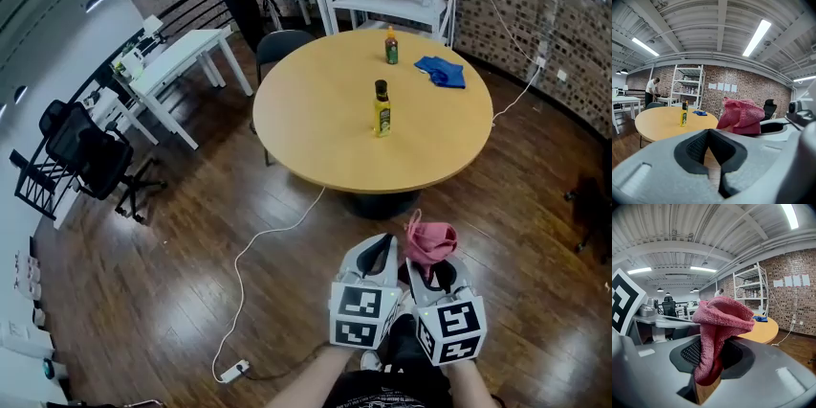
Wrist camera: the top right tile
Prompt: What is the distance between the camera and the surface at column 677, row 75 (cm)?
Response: 230.0 centimetres

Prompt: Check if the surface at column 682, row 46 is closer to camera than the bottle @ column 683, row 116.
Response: no

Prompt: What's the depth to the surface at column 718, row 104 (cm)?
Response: 243.8 centimetres

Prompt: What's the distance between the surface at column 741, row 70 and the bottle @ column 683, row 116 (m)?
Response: 2.818 metres

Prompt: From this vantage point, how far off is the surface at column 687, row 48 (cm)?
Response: 191.3 centimetres

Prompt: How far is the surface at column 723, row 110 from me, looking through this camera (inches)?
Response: 97.0 inches

